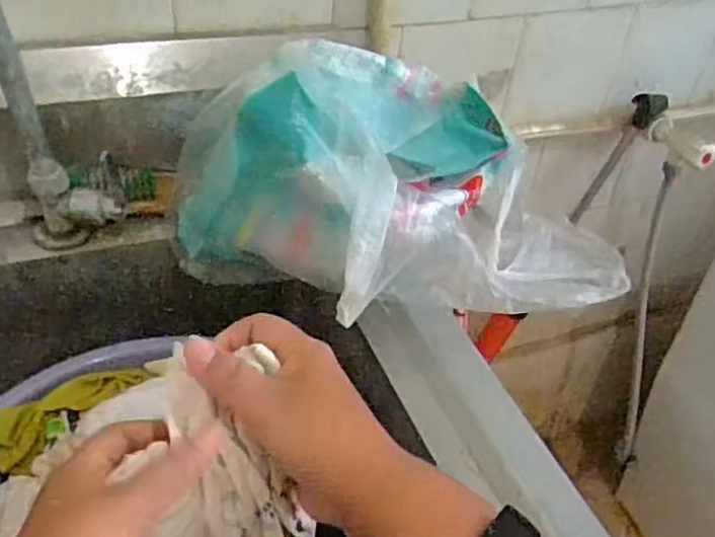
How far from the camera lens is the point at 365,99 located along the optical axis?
550 millimetres

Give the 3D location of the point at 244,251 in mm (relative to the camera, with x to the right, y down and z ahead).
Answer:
(-90, -13, 561)

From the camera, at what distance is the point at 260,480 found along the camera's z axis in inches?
15.34

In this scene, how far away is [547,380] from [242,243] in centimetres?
80.5

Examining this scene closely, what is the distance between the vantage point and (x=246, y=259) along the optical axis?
0.577 metres

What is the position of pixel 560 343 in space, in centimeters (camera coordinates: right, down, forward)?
(33.7, 12.5, 117.1)

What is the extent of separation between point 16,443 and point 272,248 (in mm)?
236

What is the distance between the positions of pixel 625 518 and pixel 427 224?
0.959m

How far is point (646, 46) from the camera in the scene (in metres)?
0.848

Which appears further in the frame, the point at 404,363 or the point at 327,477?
the point at 404,363

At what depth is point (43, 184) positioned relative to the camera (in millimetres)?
549

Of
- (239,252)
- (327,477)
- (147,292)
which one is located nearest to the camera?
(327,477)

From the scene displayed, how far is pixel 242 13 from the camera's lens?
627mm

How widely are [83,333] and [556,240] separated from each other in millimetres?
428

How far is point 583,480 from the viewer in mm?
1298

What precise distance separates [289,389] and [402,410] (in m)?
0.156

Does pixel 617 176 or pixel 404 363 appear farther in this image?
pixel 617 176

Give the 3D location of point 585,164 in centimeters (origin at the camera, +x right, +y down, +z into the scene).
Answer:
(28.8, -13.1, 89.0)

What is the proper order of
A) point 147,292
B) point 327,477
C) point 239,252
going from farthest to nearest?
point 147,292, point 239,252, point 327,477

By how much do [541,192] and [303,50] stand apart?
0.479 metres

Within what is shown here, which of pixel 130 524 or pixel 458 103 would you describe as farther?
pixel 458 103

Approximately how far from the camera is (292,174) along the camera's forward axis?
1.537 ft

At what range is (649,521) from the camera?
116.7 cm
